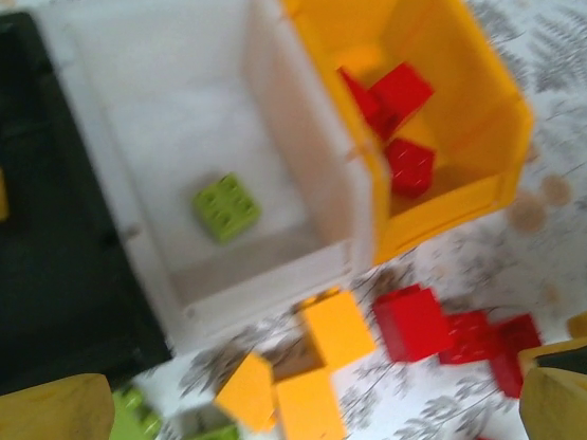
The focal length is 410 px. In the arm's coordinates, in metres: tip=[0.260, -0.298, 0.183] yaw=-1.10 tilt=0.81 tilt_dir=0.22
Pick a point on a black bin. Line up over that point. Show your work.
Black bin: pixel (40, 303)
Going straight down, the gripper lands at: (252, 383)
Gap right in the picture ≈ -0.118 m
Gap up in the picture ≈ 0.044 m
Picture right, in the arm's axes = (cos(yaw), sin(yaw)) = (cos(-1.10), sin(-1.10)) = (0.454, -0.891)
Picture up, in the arm's axes = (-sin(yaw), cos(yaw)) = (0.891, 0.454)
Move = gap right × picture right + gap up × picture up = -0.118 × (0.454, -0.891) + 0.044 × (0.891, 0.454) = (-0.014, 0.125) m
New position = tip + move = (0.260, -0.298) + (-0.014, 0.125) = (0.246, -0.173) m
Distance to move = √((-0.014)² + 0.125²) = 0.126 m
Lined up to begin with (within 0.02 m)? 0.126 ≥ 0.02, so no
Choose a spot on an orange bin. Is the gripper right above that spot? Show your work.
Orange bin: pixel (474, 102)
Going straight down, the gripper lands at: (252, 383)
Gap right in the picture ≈ 0.139 m
Gap up in the picture ≈ 0.175 m
Picture right, in the arm's axes = (cos(yaw), sin(yaw)) = (cos(-1.10), sin(-1.10)) = (0.454, -0.891)
Picture up, in the arm's axes = (-sin(yaw), cos(yaw)) = (0.891, 0.454)
Move = gap right × picture right + gap up × picture up = 0.139 × (0.454, -0.891) + 0.175 × (0.891, 0.454) = (0.219, -0.044) m
New position = tip + move = (0.260, -0.298) + (0.219, -0.044) = (0.479, -0.342) m
Distance to move = √(0.219² + (-0.044)²) = 0.223 m
Lined up (within 0.02 m)? 0.223 ≥ 0.02, so no
